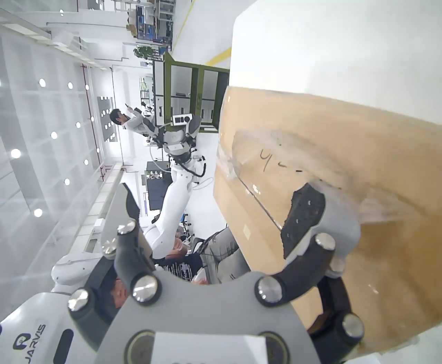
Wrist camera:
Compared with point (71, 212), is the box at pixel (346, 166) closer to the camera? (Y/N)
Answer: Y
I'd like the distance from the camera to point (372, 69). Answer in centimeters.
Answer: 20.1 centimeters
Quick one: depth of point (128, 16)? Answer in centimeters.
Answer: 473.5 centimeters
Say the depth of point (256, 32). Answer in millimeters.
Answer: 428 millimeters
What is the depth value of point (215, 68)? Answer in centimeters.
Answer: 159.1 centimeters
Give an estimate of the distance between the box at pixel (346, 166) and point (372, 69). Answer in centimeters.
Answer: 21.2 centimeters
